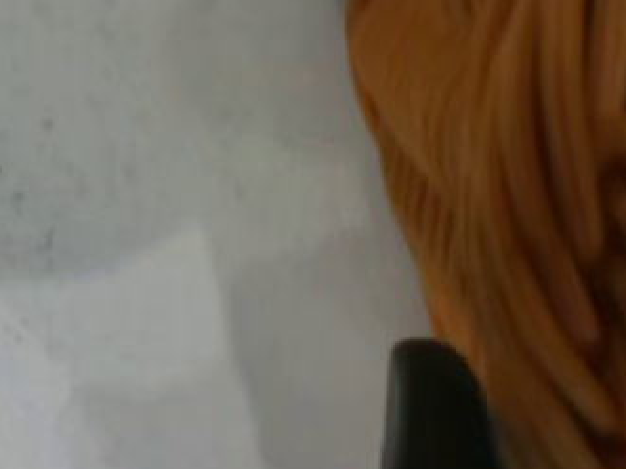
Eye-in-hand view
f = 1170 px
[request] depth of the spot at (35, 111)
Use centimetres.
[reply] 16.8 centimetres
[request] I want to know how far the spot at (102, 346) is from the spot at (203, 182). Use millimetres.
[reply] 32 millimetres
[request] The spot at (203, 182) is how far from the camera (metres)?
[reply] 0.185 metres
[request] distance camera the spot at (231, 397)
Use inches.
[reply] 8.1 inches
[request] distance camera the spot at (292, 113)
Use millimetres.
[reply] 187 millimetres
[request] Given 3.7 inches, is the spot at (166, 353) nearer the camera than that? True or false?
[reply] false
